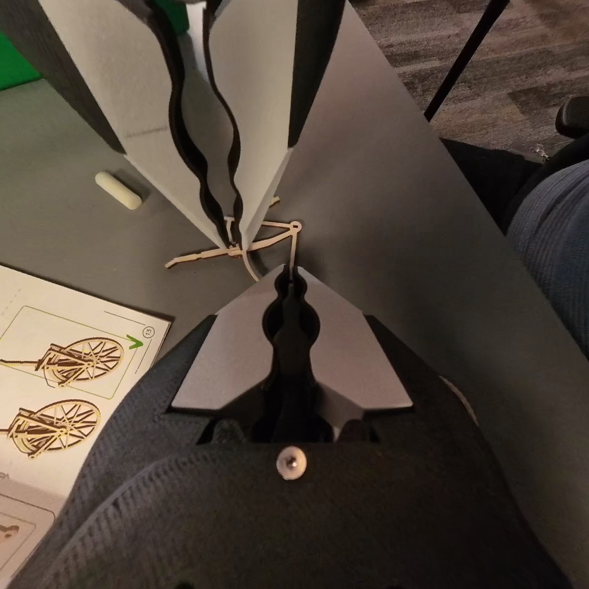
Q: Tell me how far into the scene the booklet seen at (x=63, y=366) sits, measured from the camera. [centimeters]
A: Estimated at 13 centimetres.
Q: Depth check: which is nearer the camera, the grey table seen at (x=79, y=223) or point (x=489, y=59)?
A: The nearer one is the grey table seen at (x=79, y=223).
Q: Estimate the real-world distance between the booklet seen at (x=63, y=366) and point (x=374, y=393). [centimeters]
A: 15 centimetres or so.
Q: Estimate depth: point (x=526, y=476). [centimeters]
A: Close to 13 centimetres.
